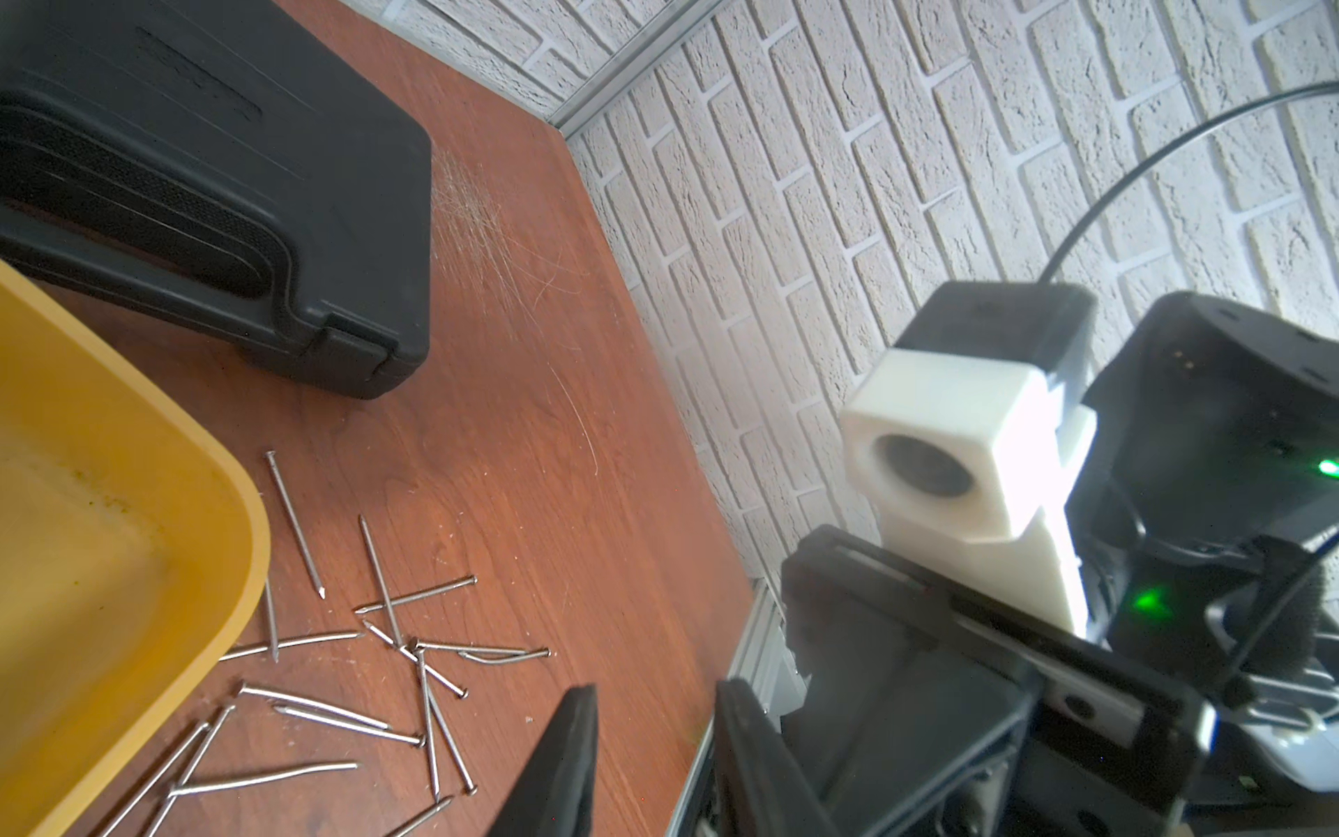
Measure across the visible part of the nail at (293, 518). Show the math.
Actual size ≈ 7.6 cm
Endpoints: (268, 451), (323, 599)
Size in pixels = √((323 - 268)² + (599 - 451)²) = 158 px
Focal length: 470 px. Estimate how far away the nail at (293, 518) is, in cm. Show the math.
Depth = focal length · actual size / size in pixels = 470 · 7.6 / 158 = 22.6 cm
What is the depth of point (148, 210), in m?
0.197
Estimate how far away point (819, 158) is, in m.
0.584
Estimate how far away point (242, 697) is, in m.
0.200
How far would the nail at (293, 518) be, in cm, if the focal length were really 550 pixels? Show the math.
Depth = focal length · actual size / size in pixels = 550 · 7.6 / 158 = 26.5 cm
